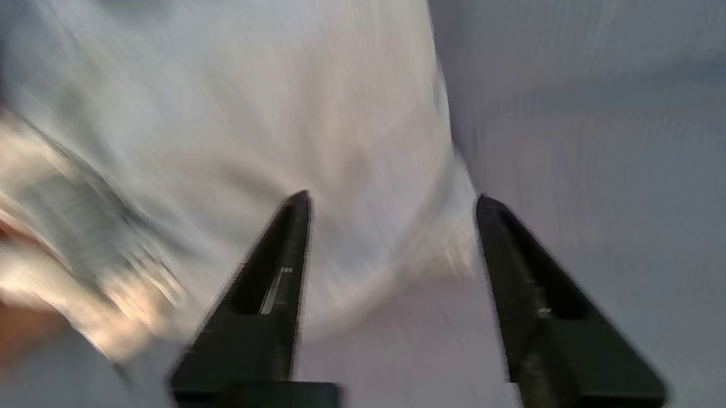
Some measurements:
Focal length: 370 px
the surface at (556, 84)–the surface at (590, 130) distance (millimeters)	38
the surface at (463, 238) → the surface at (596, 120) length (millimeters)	116
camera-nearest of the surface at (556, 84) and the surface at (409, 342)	surface at (556, 84)
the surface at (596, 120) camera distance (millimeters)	234
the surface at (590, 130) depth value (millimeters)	236
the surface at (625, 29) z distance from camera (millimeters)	221
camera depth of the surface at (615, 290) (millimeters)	260
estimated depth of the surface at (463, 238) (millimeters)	263
